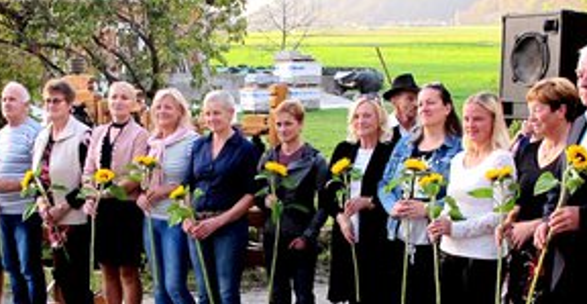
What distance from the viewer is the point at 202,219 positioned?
7.45 metres

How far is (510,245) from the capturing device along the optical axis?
616 cm

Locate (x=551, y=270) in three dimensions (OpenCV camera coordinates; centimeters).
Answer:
(129, 59, 570)

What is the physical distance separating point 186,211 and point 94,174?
3.17 ft

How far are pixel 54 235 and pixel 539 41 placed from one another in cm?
378

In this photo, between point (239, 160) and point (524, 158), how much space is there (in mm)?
2045

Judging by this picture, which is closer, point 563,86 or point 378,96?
point 563,86

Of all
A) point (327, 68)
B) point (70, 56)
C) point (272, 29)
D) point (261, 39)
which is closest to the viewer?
point (70, 56)

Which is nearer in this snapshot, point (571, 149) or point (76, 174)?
point (571, 149)

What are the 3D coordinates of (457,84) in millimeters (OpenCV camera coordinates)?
(9088, -3734, 63343)

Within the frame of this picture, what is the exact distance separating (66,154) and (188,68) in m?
7.49

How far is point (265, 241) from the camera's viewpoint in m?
7.59

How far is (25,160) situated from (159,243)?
1.58 m

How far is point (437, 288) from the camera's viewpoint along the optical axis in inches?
261

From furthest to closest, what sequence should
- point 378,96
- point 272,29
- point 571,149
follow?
point 272,29, point 378,96, point 571,149

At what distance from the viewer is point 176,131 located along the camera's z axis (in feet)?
25.7

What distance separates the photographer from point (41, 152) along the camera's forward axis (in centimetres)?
847

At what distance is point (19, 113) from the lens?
879 cm

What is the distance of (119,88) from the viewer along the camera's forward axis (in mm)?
7948

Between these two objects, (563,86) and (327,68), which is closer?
(563,86)

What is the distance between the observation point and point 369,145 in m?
7.16

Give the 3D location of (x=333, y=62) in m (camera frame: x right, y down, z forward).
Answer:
(2.70, -6.20, 78.04)

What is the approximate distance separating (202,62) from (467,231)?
31.1ft
